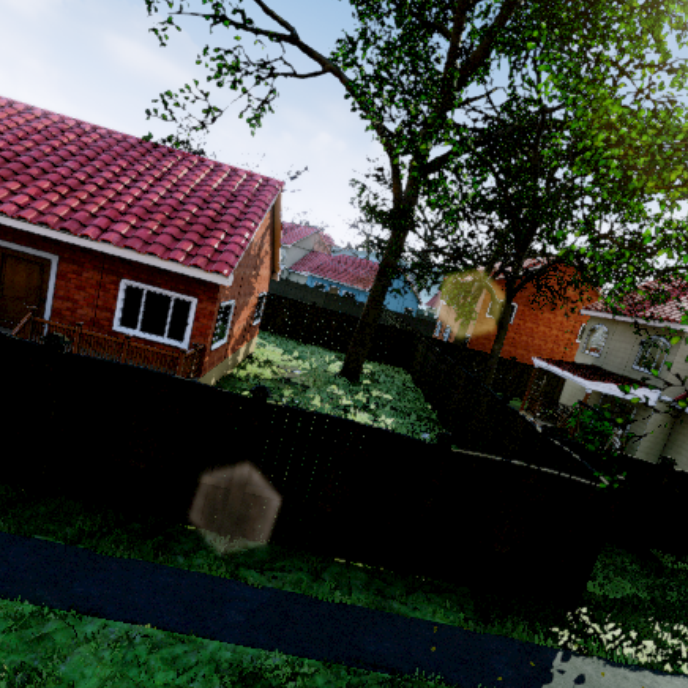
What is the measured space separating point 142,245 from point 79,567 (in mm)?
8795

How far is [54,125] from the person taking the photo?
57.4 feet

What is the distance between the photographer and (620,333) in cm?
2429

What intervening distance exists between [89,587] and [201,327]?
27.9 ft

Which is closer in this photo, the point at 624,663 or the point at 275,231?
the point at 624,663

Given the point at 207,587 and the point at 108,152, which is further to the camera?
the point at 108,152

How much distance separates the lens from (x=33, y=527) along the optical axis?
7206mm

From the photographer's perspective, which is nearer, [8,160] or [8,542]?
[8,542]

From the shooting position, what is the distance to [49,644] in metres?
5.41

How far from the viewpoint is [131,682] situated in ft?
17.0

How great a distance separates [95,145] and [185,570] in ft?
47.4

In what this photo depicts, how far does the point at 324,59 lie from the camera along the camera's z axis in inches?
803

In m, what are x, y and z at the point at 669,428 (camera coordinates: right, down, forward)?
(13.76, 3.60, 20.36)

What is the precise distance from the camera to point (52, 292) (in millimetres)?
13934

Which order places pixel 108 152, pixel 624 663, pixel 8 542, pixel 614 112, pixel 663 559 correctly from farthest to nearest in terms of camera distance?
pixel 108 152 > pixel 663 559 > pixel 624 663 > pixel 8 542 > pixel 614 112

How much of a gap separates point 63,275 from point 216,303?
397 centimetres

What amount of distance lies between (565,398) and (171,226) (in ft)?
74.4

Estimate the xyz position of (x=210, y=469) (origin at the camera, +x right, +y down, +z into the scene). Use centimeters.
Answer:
(-212, 204, 805)

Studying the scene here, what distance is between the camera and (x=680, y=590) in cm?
1005

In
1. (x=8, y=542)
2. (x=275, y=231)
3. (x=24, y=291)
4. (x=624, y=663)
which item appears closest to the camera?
(x=8, y=542)

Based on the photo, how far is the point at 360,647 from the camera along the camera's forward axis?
6.41m

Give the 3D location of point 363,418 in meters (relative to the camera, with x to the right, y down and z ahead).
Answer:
(0.72, 2.68, 17.46)

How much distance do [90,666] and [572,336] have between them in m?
36.6
